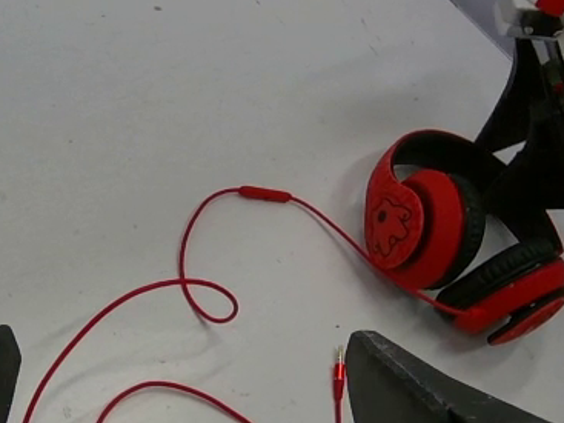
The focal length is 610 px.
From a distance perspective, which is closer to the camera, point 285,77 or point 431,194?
point 431,194

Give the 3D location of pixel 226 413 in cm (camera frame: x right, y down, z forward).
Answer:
(-3.4, 12.4, 36.2)

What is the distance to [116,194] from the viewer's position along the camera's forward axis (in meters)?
0.42

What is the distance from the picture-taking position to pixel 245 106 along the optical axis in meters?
0.53

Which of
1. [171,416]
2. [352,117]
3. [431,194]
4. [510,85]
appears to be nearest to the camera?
[171,416]

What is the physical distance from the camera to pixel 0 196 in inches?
14.96

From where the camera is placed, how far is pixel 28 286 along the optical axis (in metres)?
0.35

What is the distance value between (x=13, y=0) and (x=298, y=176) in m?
0.27

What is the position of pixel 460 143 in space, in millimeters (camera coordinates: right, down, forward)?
(151, -56, 551)

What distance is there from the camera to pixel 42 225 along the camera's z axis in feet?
1.25

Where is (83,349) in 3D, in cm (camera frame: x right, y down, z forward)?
(-11.9, 8.3, 34.5)

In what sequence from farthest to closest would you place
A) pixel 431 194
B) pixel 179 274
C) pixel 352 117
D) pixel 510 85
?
pixel 352 117 → pixel 510 85 → pixel 431 194 → pixel 179 274

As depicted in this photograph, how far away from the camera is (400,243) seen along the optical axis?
17.56 inches

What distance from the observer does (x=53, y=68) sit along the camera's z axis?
461mm

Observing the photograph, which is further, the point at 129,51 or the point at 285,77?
the point at 285,77

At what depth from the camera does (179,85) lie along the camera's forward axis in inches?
20.05

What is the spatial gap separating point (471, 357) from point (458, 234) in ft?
0.36

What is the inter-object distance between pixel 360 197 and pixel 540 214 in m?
0.15

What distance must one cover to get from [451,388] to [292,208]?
0.38 metres

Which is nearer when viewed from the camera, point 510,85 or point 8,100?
point 8,100

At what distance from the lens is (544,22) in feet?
1.47

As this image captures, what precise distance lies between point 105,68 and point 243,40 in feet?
0.48

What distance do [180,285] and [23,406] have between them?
130 mm
